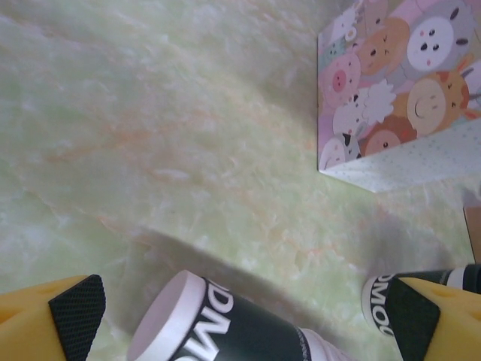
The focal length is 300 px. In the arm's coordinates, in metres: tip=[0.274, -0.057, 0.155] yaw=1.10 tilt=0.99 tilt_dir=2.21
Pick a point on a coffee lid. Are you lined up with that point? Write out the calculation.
Coffee lid: at (166, 323)
Where the gripper would land, going straight down: (130, 277)
Offset right in the image ≈ 0.006 m
Offset up in the image ≈ -0.024 m
Image right, in the arm's axes = (cos(yaw), sin(yaw)) = (cos(1.10), sin(1.10)) = (0.454, 0.891)
Image up, in the arm's axes = (-sin(yaw), cos(yaw)) = (-0.891, 0.454)
Move = offset right × image right + offset up × image up = 0.006 × (0.454, 0.891) + (-0.024) × (-0.891, 0.454) = (0.024, -0.006) m
Goal = tip + move = (0.274, -0.057) + (0.024, -0.006) = (0.298, -0.063) m
Distance to move = √(0.024² + (-0.006)²) = 0.025 m
Lined up (within 0.02 m)? 0.025 ≥ 0.02, so no
